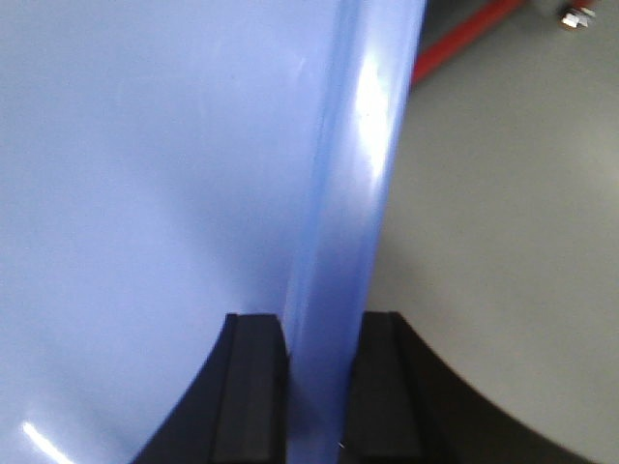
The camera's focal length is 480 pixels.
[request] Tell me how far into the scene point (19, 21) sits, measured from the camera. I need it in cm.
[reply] 18.7
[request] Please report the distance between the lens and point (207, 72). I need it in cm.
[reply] 18.0
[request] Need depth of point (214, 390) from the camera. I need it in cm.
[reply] 8.5
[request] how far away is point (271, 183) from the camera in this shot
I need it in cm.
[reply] 17.5
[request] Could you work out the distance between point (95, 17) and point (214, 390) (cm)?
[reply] 15.9
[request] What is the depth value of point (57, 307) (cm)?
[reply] 19.6
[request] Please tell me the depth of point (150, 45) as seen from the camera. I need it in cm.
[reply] 18.3
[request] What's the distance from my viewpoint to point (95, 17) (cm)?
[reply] 18.4
